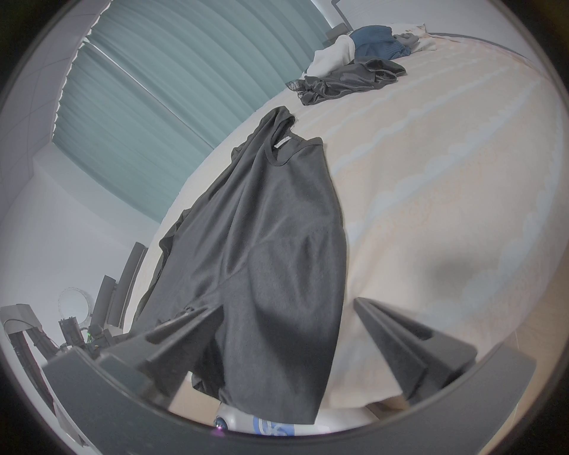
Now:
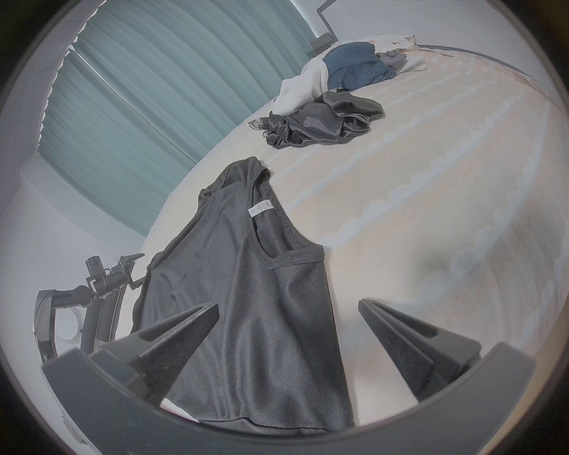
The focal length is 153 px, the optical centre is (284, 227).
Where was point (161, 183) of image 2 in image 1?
[178, 169]
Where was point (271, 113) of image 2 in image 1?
[306, 76]
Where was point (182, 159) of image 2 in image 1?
[201, 144]
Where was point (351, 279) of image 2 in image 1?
[415, 144]
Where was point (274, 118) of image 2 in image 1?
[310, 79]
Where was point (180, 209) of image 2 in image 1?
[205, 177]
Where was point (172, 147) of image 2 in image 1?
[190, 133]
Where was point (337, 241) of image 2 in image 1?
[393, 130]
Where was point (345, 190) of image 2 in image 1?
[388, 108]
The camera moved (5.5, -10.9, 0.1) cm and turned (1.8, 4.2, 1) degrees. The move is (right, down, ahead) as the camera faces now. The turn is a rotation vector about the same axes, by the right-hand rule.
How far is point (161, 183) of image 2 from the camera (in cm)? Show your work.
Same point in image 1: (178, 169)
Lens distortion: too large to triangulate
Depth by eye ~ 149.6 cm
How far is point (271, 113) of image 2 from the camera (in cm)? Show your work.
Same point in image 1: (306, 76)
Lens distortion: too large to triangulate
Depth by eye ~ 29.1 cm
